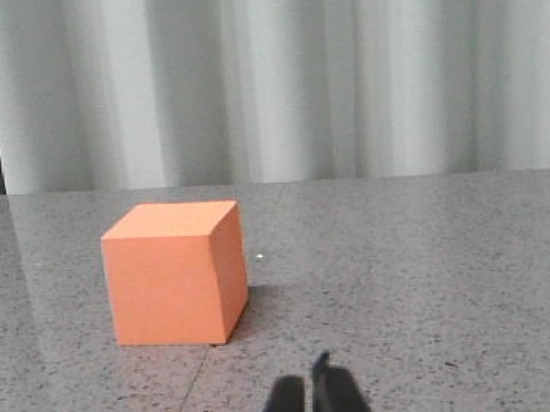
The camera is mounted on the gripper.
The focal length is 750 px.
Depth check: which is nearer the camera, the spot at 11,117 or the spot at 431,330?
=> The spot at 431,330 is nearer.
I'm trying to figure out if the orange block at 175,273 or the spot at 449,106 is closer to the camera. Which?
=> The closer one is the orange block at 175,273.
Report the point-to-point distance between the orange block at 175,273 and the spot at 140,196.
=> About 32.0 cm apart.
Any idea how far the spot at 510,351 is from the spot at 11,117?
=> About 53.4 cm apart.
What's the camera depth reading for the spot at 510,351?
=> 36.2 cm from the camera.
